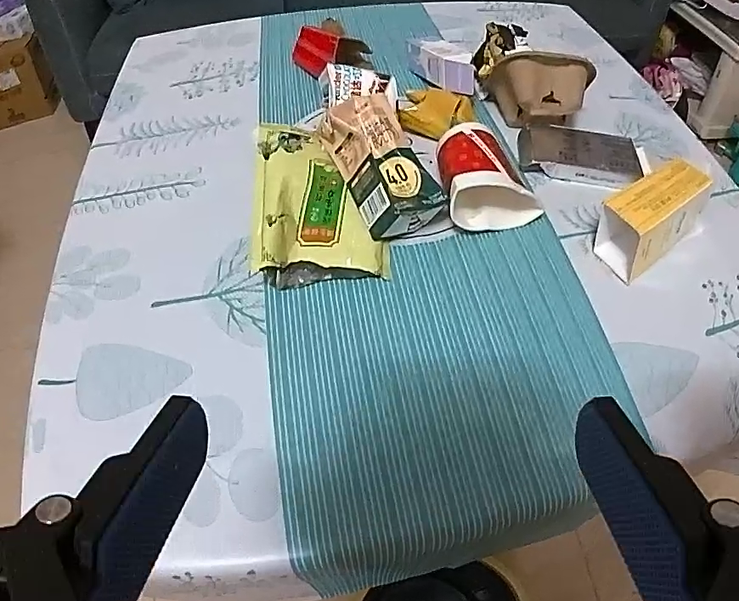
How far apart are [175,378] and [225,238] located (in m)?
0.12

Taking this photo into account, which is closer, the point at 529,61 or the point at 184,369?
the point at 184,369

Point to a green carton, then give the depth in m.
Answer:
[397,191], 0.361 m

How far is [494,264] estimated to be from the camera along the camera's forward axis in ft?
1.22

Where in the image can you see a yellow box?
(656, 217)

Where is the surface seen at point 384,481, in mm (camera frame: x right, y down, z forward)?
(8, 102, 283)

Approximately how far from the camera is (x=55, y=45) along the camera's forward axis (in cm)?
111.3

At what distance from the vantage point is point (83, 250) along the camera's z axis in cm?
38.2

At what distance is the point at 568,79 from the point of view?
0.41m

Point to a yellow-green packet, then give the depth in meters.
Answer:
(307,217), 0.376 meters

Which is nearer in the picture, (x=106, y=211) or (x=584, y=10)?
(x=106, y=211)

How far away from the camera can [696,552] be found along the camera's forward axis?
0.210 feet

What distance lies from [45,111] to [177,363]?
1804 millimetres

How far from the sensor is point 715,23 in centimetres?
124.7

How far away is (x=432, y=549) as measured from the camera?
0.886 feet

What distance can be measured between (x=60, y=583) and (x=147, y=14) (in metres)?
1.58

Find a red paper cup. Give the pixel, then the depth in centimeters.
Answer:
(486,183), 34.8 centimeters

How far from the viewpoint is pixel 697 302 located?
0.35m

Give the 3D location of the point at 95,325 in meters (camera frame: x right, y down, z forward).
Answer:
(-0.197, 0.020, 0.340)

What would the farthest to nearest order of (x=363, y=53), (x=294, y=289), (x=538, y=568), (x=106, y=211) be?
1. (x=538, y=568)
2. (x=363, y=53)
3. (x=106, y=211)
4. (x=294, y=289)

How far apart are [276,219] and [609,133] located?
0.35m

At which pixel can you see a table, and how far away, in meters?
[133, 234], 0.391 meters
